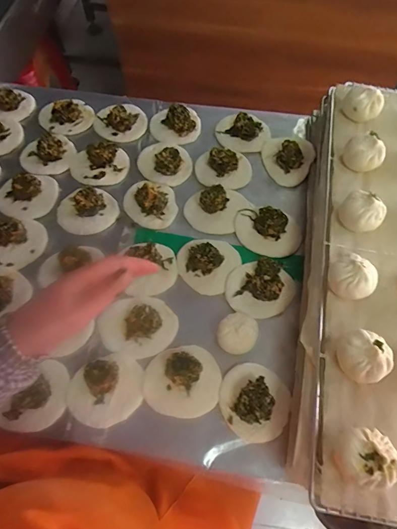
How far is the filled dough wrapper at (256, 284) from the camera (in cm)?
51.4
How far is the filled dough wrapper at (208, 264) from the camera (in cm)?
53.1
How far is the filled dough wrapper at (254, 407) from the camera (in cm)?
44.5
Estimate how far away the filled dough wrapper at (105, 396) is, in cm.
44.6
